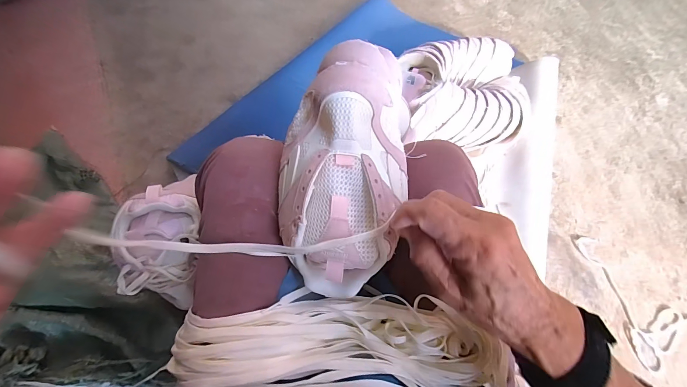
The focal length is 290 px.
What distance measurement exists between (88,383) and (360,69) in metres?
0.659

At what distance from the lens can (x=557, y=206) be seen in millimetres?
830

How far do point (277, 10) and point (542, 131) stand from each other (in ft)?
2.940

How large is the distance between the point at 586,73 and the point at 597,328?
118.2cm

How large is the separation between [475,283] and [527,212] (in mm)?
689

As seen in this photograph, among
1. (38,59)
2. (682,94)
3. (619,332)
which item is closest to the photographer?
(619,332)

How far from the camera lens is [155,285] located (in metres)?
0.430

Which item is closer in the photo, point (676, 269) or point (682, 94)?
point (676, 269)

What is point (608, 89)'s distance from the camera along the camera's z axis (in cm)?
100.8

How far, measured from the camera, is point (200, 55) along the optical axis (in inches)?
34.34

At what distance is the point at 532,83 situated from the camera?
878mm

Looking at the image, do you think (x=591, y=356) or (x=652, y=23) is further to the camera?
(x=652, y=23)

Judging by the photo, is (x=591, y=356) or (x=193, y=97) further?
(x=193, y=97)

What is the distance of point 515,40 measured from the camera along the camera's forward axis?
3.354ft

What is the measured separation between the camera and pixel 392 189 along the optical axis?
27.9cm

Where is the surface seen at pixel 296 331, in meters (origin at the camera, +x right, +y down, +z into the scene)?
(-0.047, 0.137, 0.291)

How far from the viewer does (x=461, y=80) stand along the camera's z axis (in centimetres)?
78.6

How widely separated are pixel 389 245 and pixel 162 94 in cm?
84.3

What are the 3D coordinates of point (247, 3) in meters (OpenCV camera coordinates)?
(-0.318, -0.628, 0.969)

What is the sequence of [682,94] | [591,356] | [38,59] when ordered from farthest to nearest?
[682,94] → [38,59] → [591,356]

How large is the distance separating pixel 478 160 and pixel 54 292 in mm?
969

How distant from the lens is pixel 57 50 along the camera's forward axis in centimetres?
83.7

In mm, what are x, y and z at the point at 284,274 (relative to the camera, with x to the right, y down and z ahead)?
(-64, 87, 317)
